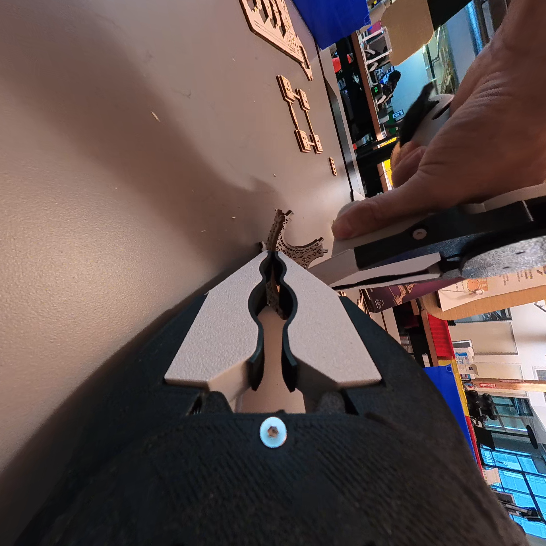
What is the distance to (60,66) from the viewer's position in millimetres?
85

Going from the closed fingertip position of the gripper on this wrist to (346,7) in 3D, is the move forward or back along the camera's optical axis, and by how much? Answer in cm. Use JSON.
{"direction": "forward", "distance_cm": 26.4}

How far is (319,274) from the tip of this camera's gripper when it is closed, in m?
0.038

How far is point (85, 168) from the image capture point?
8.5cm

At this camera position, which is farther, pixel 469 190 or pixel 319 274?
pixel 319 274

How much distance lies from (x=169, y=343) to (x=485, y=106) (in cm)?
15.8

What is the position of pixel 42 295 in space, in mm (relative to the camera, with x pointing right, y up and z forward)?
(-69, -7, 69)

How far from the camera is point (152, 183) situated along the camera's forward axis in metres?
0.106

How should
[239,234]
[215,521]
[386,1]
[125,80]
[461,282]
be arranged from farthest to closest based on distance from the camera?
[386,1]
[461,282]
[239,234]
[125,80]
[215,521]

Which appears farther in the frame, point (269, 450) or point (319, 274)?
point (319, 274)

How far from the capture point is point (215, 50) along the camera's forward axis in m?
0.169

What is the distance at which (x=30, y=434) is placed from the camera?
0.062 meters

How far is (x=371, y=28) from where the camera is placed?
5.802 feet

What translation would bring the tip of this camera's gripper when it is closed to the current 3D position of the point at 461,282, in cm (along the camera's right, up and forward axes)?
(33.0, -3.2, 25.0)

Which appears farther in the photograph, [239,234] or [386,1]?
[386,1]

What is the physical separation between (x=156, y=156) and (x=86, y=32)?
1.98 inches

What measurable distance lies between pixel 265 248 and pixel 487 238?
0.119 metres

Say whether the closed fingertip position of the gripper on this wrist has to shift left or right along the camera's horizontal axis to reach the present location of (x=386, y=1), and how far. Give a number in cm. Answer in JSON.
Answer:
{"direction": "right", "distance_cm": 87.2}

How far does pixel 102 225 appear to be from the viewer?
86mm

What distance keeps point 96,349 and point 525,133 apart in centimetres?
18.4

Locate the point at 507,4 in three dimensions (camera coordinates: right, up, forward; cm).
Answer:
(437.7, 502.5, 428.1)

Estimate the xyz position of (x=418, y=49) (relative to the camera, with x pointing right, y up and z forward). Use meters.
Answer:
(0.883, 1.358, 1.393)

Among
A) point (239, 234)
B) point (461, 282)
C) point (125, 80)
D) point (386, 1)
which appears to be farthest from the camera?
point (386, 1)

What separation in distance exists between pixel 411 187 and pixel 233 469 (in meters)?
0.137

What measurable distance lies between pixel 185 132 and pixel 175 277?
8.5 cm

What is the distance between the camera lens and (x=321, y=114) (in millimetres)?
406

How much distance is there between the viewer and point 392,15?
142.2 cm
